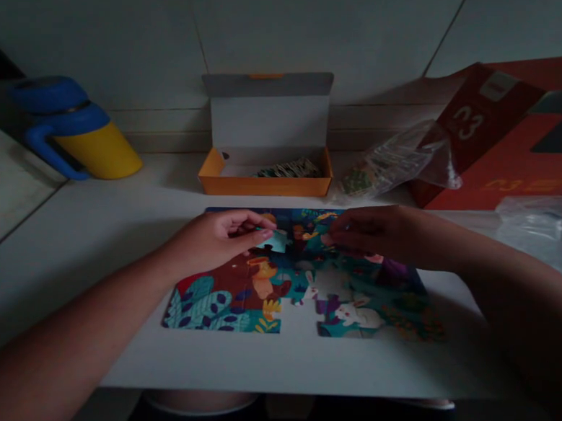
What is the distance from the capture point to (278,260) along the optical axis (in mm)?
310

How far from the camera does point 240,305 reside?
0.267 metres

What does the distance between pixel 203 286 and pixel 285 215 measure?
0.184m

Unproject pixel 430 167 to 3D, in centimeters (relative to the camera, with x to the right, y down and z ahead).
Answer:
(20.1, -7.6, 31.3)

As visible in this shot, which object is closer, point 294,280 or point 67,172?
point 294,280

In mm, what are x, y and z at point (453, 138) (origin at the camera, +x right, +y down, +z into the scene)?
(229, -127, 310)

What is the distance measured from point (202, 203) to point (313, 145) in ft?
0.842

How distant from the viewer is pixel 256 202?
1.274 feet

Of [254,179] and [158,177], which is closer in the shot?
[254,179]

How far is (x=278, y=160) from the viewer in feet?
1.500

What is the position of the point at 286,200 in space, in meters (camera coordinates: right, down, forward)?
(0.008, -0.025, 0.396)

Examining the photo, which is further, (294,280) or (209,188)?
(209,188)

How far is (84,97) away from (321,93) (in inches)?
15.15

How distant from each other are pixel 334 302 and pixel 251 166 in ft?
1.151

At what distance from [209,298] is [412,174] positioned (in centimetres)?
33.9

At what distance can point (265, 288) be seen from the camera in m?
0.282

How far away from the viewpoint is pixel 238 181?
0.389 metres

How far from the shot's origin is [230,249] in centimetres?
25.2

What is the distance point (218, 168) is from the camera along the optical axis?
1.502 ft

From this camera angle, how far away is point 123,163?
1.402ft

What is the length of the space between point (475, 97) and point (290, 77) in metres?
0.257
